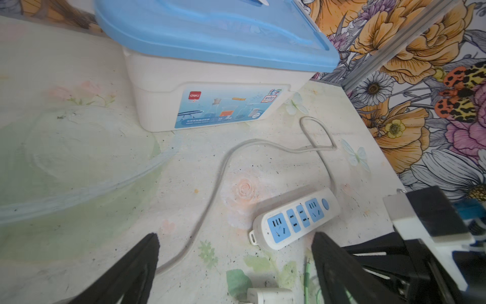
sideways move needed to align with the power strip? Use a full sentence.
The lateral offset of the power strip from the gripper fingertips is 7.4 cm to the right.
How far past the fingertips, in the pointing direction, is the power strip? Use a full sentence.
Measured along the approach axis, the fingertips are short of the power strip by 12.8 cm.
